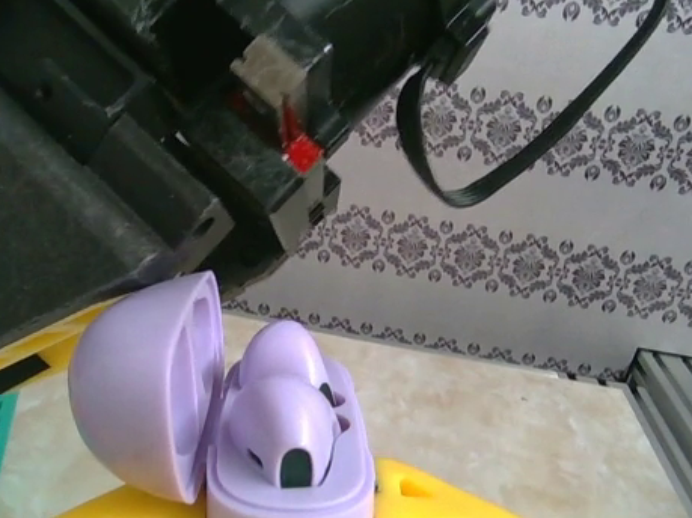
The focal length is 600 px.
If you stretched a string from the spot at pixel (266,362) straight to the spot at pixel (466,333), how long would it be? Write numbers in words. Twenty-four inches
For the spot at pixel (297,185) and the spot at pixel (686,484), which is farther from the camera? The spot at pixel (686,484)
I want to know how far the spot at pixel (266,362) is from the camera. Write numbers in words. Three inches
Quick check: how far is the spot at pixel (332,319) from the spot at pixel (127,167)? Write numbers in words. Twenty-three inches
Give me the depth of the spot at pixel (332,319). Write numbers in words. Twenty-seven inches
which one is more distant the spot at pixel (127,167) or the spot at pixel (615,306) The spot at pixel (615,306)
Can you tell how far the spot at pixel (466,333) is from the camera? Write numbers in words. Twenty-six inches
